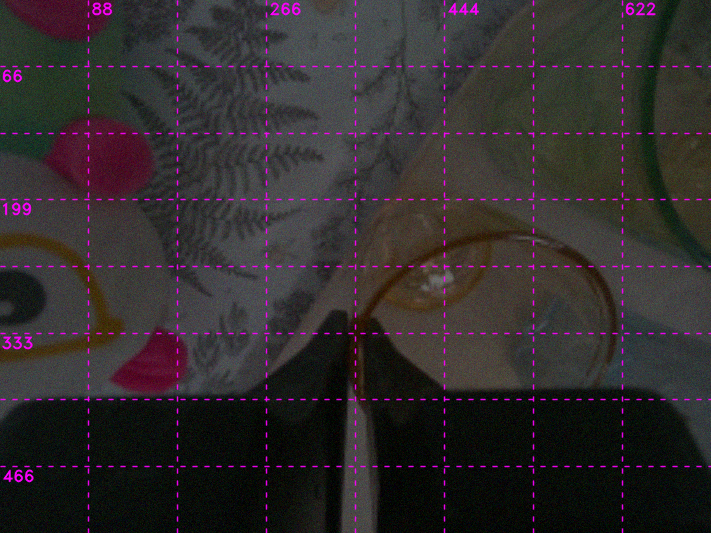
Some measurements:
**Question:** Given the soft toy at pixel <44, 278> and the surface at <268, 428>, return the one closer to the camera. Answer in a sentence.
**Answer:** The nearer one is the surface at <268, 428>.

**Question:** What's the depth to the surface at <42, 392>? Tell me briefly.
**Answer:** Depth: 17.5 centimetres.

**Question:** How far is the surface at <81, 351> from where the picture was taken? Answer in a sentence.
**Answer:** The camera is 17.0 centimetres from the surface at <81, 351>.

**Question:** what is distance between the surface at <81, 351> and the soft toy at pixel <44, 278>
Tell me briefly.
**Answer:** Estimated: 3.2 centimetres.

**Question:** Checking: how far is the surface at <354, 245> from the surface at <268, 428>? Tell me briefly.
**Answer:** Best guess: 18.7 centimetres.

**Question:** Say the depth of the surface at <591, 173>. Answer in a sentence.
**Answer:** It's about 10.1 centimetres away.

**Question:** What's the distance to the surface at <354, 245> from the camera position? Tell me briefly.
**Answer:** Approximately 22.6 centimetres.

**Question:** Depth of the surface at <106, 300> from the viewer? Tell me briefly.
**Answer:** 16.9 centimetres from the camera.

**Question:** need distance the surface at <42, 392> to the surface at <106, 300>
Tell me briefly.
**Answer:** 4.9 centimetres or so.

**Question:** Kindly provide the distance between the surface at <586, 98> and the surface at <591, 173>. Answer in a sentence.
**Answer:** They're about 1.7 centimetres apart.

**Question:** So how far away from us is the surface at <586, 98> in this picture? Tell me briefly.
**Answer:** 9.7 centimetres, roughly.

